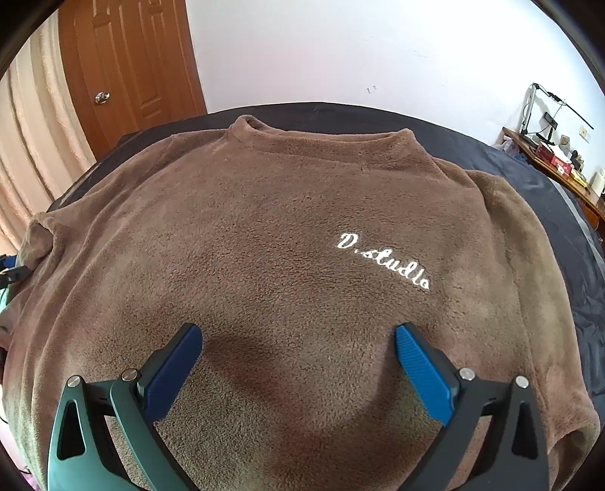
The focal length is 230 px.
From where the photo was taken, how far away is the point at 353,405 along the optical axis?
0.087 meters

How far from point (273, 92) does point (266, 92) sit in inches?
2.22

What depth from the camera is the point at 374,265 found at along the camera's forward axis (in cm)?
12.9

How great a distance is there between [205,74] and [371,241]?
193.8 cm

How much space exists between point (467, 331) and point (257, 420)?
0.377 ft

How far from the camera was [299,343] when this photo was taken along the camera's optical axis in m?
0.107

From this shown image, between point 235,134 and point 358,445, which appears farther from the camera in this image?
point 235,134

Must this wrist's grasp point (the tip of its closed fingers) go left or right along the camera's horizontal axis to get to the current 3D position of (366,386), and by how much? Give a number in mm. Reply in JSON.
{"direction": "right", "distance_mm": 30}

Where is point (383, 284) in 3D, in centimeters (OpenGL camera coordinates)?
(4.7, -1.3, -12.1)

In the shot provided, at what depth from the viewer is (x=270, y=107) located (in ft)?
1.221

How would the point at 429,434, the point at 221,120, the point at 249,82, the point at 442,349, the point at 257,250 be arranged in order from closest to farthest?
the point at 429,434, the point at 442,349, the point at 257,250, the point at 221,120, the point at 249,82

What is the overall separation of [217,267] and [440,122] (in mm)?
1591

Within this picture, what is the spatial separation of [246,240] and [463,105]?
159.2 cm

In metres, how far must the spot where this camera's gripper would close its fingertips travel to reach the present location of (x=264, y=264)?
0.040

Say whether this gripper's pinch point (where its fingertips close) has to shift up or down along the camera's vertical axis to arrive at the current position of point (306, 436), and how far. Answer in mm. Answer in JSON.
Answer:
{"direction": "down", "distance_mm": 41}

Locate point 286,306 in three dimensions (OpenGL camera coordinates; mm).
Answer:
(-7, -24, -119)

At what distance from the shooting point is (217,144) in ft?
0.815

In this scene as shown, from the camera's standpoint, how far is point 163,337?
0.110 meters

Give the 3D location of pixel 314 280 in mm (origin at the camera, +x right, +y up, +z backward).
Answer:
(8, -11, -127)

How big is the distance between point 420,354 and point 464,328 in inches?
1.79

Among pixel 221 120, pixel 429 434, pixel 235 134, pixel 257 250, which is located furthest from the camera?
pixel 221 120

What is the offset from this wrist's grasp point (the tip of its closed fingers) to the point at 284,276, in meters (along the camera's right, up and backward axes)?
(-0.009, 0.027, 0.000)

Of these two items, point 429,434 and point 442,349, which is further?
point 442,349

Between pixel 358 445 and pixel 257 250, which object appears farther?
pixel 257 250

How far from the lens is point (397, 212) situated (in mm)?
155

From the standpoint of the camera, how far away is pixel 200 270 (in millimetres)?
135

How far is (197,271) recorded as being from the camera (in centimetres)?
13.5
